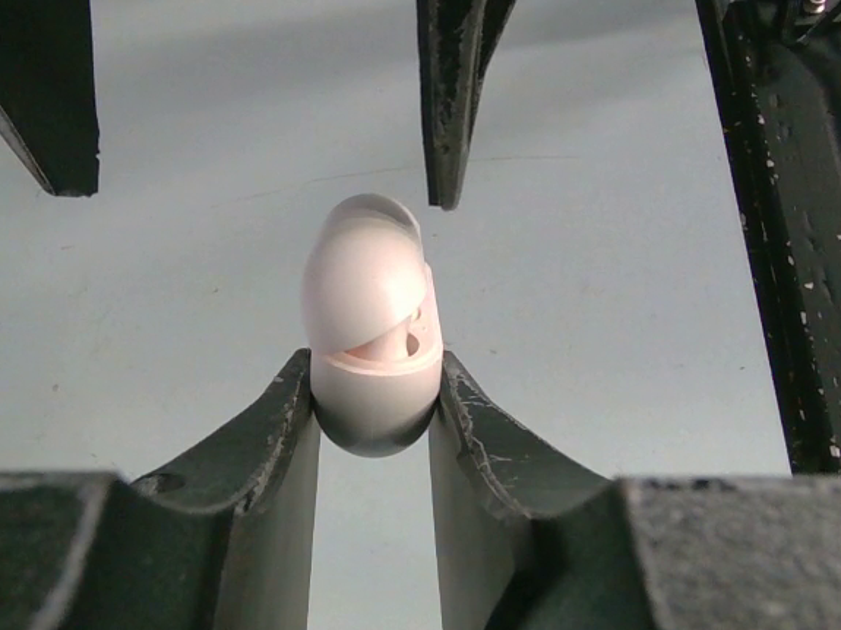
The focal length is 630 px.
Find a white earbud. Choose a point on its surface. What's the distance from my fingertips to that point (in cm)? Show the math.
Where the fingertips would meet: pixel (380, 368), depth ≈ 14.9 cm
White earbud: pixel (367, 285), depth ≈ 10.9 cm
Ahead = object depth - fingertip depth = 10.9 - 14.9 = -4.0 cm
Right of the fingertips ≈ -0.2 cm
Down from the fingertips ≈ -1.9 cm
Distance = √(ahead² + right² + down²) = √((-4.0)² + (-0.2)² + (-1.9)²) = 4.4 cm
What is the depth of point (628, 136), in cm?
42.5
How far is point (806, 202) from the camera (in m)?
0.387
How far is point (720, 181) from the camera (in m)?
0.404
